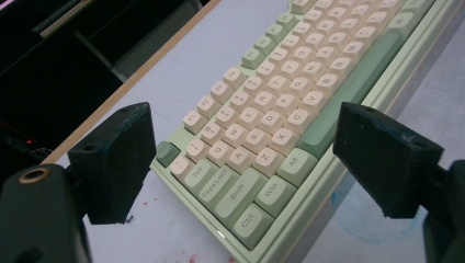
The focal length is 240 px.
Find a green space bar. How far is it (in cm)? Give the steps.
Position in the image: (317, 139)
Endpoints: (341, 86), (361, 100)
Span in the image = sqrt((361 - 341)**2 + (100 - 86)**2) = 24 px
Physical span ~ 1.6 cm
Depth = focal length * physical span / span in the image = 240 * 1.6 / 24 = 16.0 cm
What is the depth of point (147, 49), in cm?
157.1
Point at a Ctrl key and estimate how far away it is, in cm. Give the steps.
Position in the image: (253, 221)
Endpoints: (240, 240), (264, 210)
Span in the image = sqrt((264 - 240)**2 + (240 - 210)**2) = 38 px
Physical span ~ 2.2 cm
Depth = focal length * physical span / span in the image = 240 * 2.2 / 38 = 13.9 cm
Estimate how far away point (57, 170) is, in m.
0.065
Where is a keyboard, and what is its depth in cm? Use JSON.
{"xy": [246, 162], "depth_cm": 16.9}
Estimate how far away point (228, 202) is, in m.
0.154
